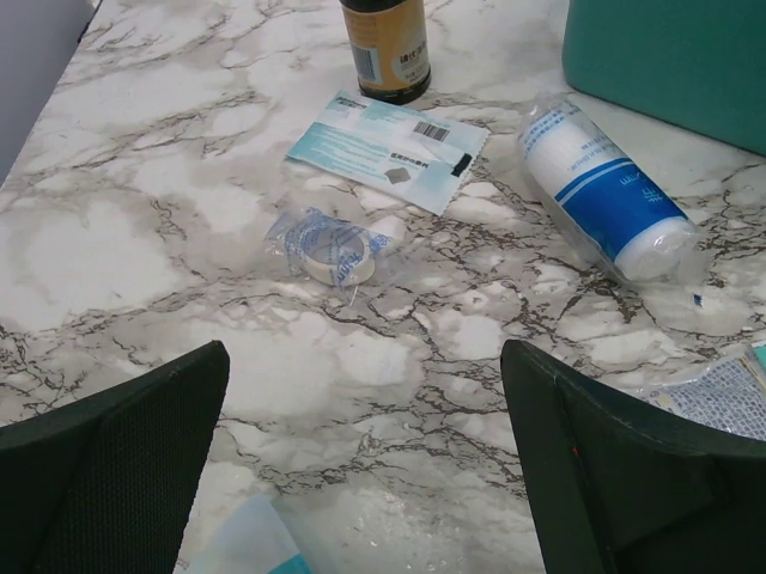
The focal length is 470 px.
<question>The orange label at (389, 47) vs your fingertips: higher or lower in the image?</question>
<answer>Higher</answer>
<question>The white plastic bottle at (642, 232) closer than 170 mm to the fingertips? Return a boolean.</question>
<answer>True</answer>
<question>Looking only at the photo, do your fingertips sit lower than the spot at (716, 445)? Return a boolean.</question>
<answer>False</answer>
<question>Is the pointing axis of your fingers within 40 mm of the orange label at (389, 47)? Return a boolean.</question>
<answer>True</answer>
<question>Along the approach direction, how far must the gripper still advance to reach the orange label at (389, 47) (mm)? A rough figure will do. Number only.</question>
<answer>177</answer>
